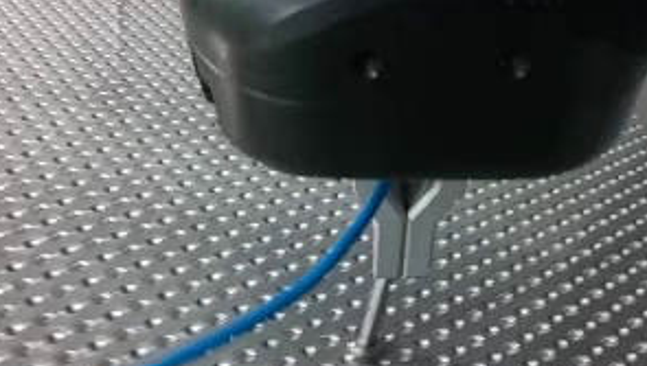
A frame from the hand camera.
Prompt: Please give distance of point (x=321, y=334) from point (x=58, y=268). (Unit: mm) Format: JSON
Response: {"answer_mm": 144}

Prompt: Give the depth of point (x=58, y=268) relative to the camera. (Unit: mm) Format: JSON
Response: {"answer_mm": 360}

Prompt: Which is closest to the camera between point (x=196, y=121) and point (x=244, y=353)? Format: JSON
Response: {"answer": "point (x=244, y=353)"}

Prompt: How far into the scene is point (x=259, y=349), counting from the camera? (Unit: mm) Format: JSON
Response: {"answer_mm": 333}

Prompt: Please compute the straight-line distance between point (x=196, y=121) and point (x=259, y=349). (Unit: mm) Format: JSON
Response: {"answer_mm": 223}

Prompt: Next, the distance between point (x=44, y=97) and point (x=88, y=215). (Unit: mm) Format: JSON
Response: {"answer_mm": 144}

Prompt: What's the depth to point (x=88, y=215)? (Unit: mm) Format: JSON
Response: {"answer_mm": 399}

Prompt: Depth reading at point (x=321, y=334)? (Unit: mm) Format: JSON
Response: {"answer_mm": 347}

